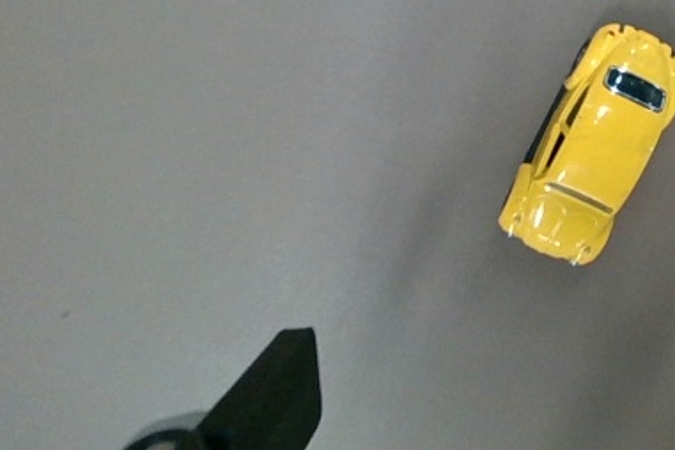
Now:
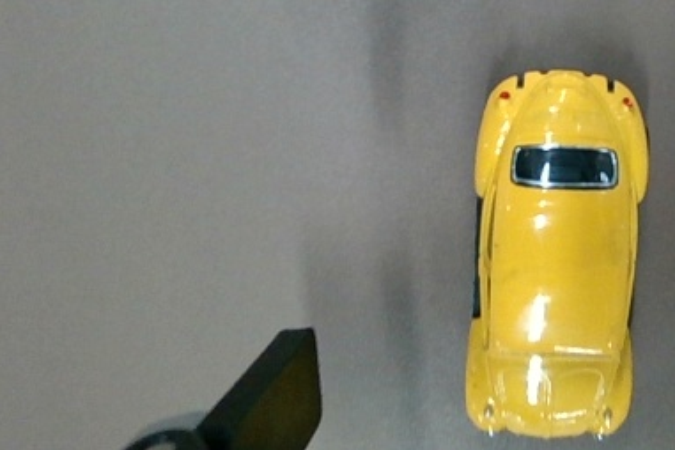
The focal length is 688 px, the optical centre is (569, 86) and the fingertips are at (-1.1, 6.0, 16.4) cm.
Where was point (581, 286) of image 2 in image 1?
[613, 161]
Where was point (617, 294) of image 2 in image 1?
[630, 174]
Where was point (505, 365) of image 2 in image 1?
[543, 193]
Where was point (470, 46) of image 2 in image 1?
out of view
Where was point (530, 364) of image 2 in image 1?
[558, 198]
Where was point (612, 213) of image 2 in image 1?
[649, 126]
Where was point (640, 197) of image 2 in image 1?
[664, 126]
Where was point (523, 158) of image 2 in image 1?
[612, 74]
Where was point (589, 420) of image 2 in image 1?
[571, 251]
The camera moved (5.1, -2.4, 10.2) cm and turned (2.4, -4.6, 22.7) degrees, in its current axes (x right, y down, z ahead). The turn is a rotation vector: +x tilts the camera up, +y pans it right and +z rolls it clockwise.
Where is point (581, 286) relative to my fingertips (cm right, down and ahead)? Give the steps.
In image 1: (613, 161)
Lens distortion: small
Corrected for the turn = (613, 161) rotated by (-2.4, 4.6, -22.7) degrees = (700, 156)
Parallax in y = 156 - 286 = -130 px
Pixels from centre = 156 - 86 = 70 px
Depth = (focal length × move down - pixels from centre × move ahead) / parallax = (688 × (-2.4) - 70 × 10.2) / (-130) = (-1651.2 - 714) / (-130) = -2365.2 / (-130) = 18.2 cm
Right of the camera = (x - centre x) × depth / focal length = (581 - 569) × 18.2 / 688 = 0.3 cm
Down from the camera = (y - centre y) × depth / focal length = (286 - 86) × 18.2 / 688 = 5.3 cm
Offset = (right, down, depth) - fingertips = (0.3, 5.3, 18.2) - (-1.1, 6.0, 16.4) = (1.4, -0.7, 1.8) cm
Is that point where the fingertips would close? no
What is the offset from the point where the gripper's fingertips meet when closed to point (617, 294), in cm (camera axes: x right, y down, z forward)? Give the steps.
In image 1: (630, 174)
Lens distortion: small
Corrected for the turn = (630, 174) rotated by (-2.4, 4.6, -22.7) degrees = (721, 162)
Parallax in y = 162 - 294 = -132 px
Pixels from centre = 162 - 86 = 76 px
Depth = (focal length × move down - pixels from centre × move ahead) / parallax = (688 × (-2.4) - 76 × 10.2) / (-132) = (-1651.2 - 775.2) / (-132) = -2426.4 / (-132) = 18.4 cm
Right of the camera = (x - centre x) × depth / focal length = (617 - 569) × 18.4 / 688 = 1.3 cm
Down from the camera = (y - centre y) × depth / focal length = (294 - 86) × 18.4 / 688 = 5.6 cm
Offset = (right, down, depth) - fingertips = (1.3, 5.6, 18.4) - (-1.1, 6.0, 16.4) = (2.4, -0.4, 2.0) cm
Is that point where the fingertips would close? no
